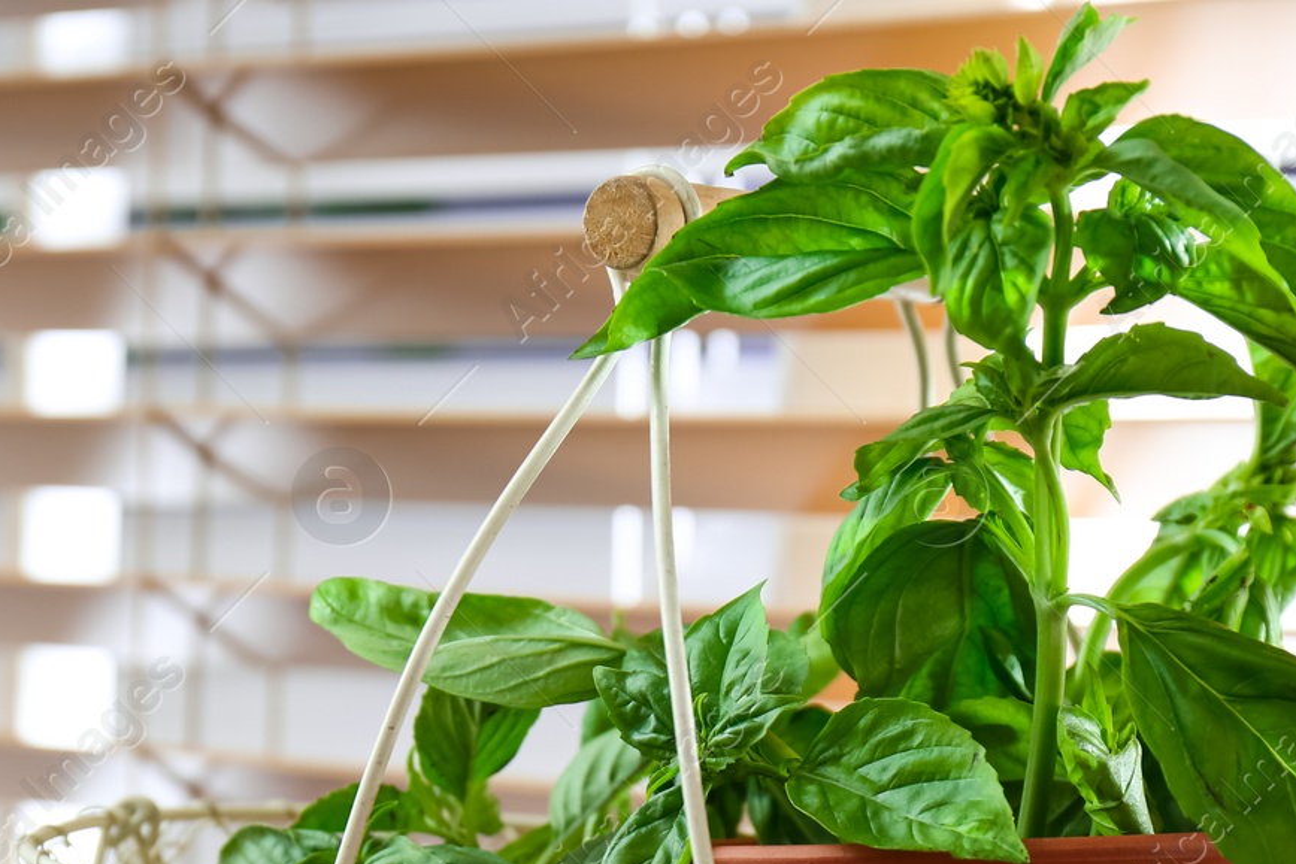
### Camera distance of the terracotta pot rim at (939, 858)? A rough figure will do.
roughly 21 in

